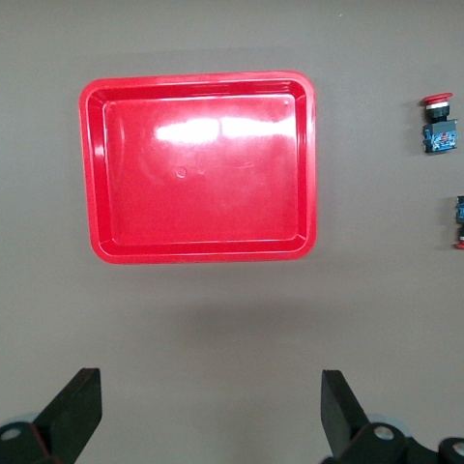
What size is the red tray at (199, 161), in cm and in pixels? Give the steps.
True size ≈ 32.9 cm
Edges: (85, 170), (314, 164)
Apparent size = √((314 − 85)² + (170 − 164)²) = 229 px
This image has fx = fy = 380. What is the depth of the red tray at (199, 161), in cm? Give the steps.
Depth = focal length × true size / apparent size = 380 × 32.9 / 229 = 54.6 cm
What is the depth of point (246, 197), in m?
0.565
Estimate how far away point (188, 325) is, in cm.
59.7
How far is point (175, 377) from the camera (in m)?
0.611
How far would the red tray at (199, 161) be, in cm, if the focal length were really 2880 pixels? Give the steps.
Depth = focal length × true size / apparent size = 2880 × 32.9 / 229 = 413.8 cm
